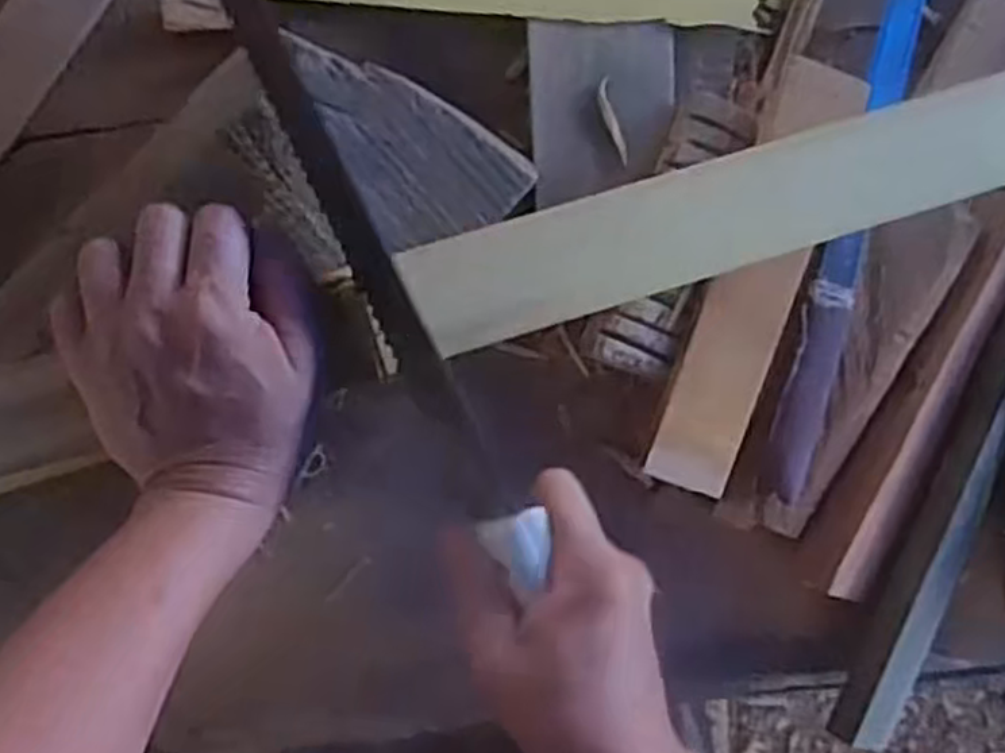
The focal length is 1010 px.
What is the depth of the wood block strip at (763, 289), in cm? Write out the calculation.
Edges: (828, 66), (679, 487)
Real size ≈ 20.8 cm
Size in pixels = √((828 - 679)² + (487 - 66)²) = 447 px
Distance = focal length · real size / size in pixels = 1010 · 20.8 / 447 = 47.0 cm
